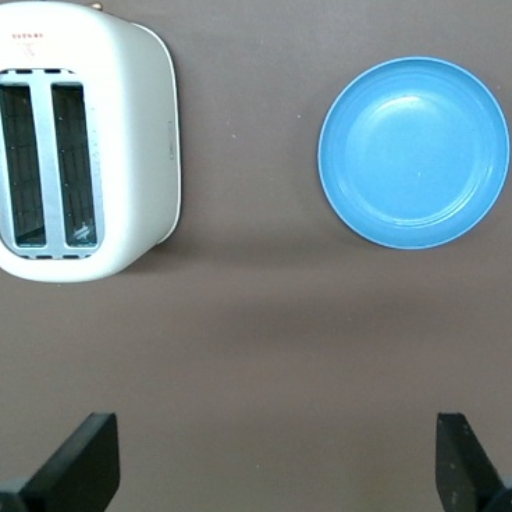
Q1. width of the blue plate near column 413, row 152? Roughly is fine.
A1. 8 inches, roughly.

